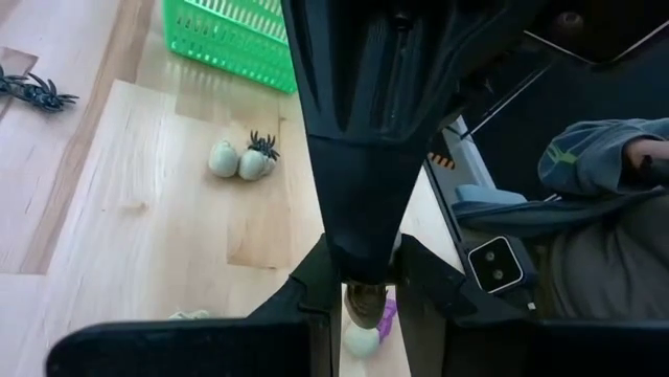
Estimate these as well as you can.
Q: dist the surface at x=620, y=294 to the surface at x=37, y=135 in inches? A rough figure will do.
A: 26 inches.
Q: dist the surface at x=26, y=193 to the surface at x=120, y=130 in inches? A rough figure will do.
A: 3 inches.
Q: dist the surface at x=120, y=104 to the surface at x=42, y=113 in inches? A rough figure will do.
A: 2 inches.
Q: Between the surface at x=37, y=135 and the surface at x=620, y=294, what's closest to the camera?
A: The surface at x=37, y=135.
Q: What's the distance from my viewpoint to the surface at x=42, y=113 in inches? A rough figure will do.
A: 8 inches.
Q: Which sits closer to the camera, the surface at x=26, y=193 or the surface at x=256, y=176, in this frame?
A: The surface at x=26, y=193.
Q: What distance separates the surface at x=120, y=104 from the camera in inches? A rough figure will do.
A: 9 inches.
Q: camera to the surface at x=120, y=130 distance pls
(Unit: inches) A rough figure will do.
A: 9 inches.
